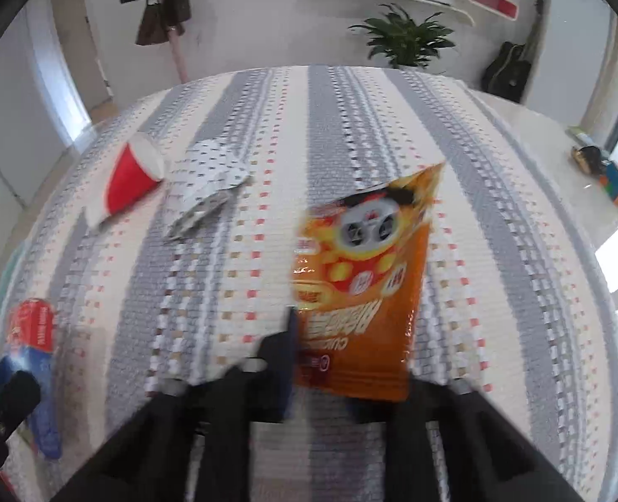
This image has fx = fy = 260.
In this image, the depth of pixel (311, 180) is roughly 19.5 cm.
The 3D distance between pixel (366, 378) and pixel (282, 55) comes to 168.8 cm.
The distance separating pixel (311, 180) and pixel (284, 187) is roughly 2.2 cm.
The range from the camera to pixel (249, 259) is 15.9 cm.
